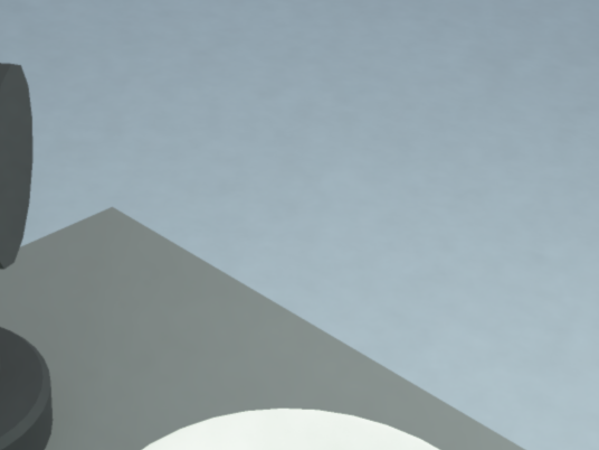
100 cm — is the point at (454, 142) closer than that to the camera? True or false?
False.
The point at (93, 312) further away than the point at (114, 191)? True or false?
False.
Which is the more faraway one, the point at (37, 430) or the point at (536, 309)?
The point at (536, 309).
